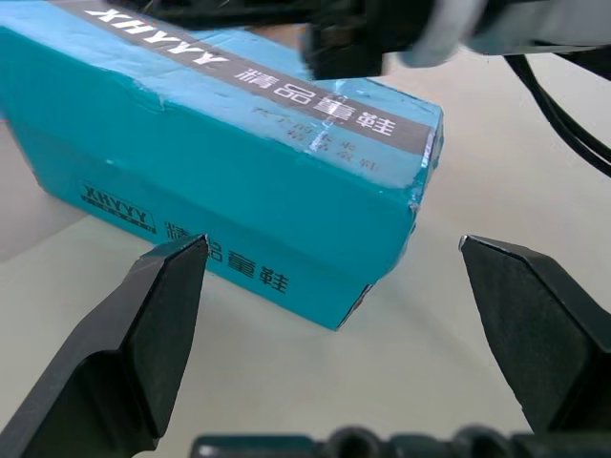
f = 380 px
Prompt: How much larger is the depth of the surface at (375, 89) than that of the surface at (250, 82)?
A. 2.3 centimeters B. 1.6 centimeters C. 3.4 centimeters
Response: C. 3.4 centimeters

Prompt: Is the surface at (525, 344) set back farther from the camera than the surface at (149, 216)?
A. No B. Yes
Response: A. No

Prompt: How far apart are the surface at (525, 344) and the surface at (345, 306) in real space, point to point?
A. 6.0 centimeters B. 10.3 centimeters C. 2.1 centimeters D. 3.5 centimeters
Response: B. 10.3 centimeters

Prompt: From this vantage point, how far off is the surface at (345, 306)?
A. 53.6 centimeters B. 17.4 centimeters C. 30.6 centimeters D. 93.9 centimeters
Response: B. 17.4 centimeters

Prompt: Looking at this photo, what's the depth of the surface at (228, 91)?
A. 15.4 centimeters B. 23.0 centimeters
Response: A. 15.4 centimeters

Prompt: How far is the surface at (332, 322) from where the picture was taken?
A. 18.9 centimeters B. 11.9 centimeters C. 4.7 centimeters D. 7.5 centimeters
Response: A. 18.9 centimeters

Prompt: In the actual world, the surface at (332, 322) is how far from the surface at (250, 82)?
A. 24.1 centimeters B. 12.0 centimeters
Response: B. 12.0 centimeters

